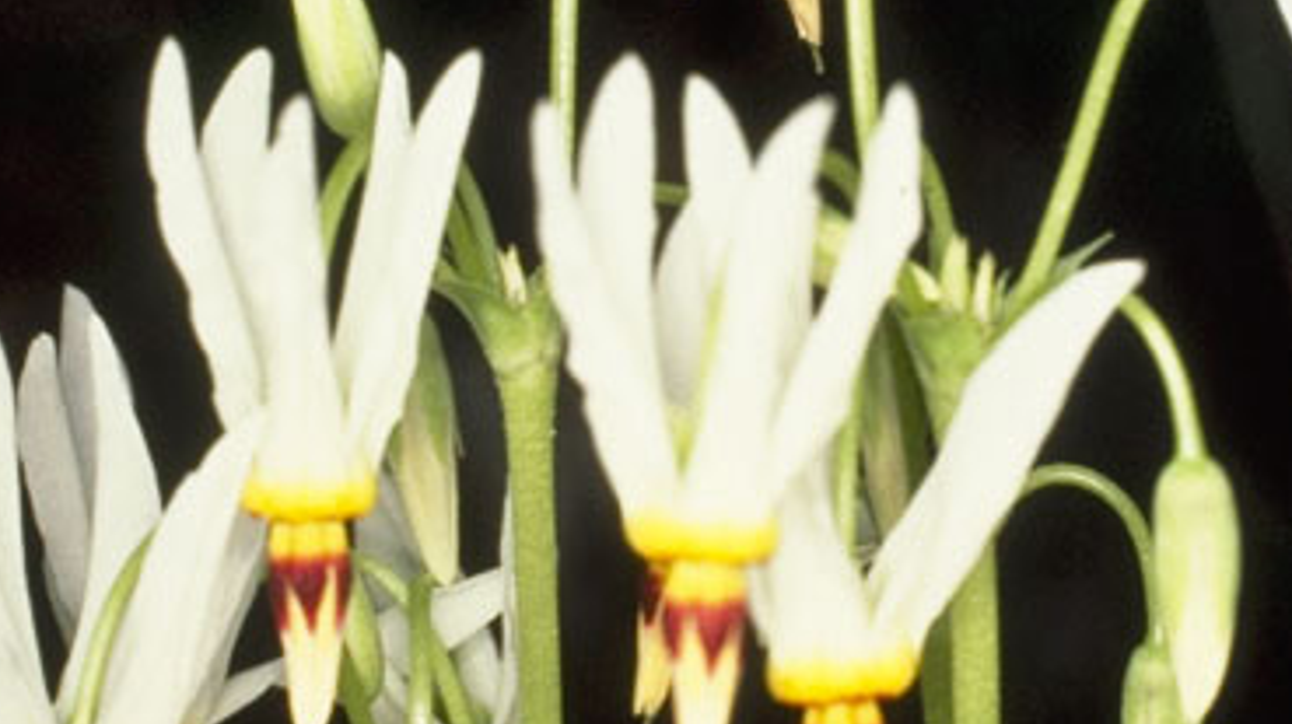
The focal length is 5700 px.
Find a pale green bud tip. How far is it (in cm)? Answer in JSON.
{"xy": [1195, 575], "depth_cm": 20.9}
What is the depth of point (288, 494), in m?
0.208
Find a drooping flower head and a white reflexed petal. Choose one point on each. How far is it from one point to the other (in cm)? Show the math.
Drooping flower head: pixel (709, 348), depth ≈ 20.1 cm
White reflexed petal: pixel (607, 299), depth ≈ 20.0 cm
Gap in the image plane ≈ 0.4 cm
Depth gap = 20.1 - 20.0 = 0.1 cm
Straight-line distance = sqrt(gap in the image plane^2 + depth gap^2) = sqrt(0.4^2 + 0.1^2) = 0.4 cm
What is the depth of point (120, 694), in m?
0.217
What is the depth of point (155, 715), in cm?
21.6
